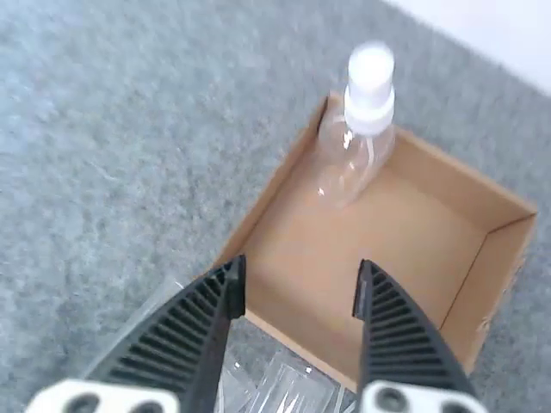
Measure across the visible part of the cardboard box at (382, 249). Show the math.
Physical size ~ 15.0 cm
Opposite edges: (314, 364), (441, 152)
Size in the image = sqrt((441 - 314)**2 + (364 - 152)**2) = 247 px
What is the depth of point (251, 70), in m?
0.319
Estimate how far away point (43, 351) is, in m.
0.254
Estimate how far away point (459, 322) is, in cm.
25.2
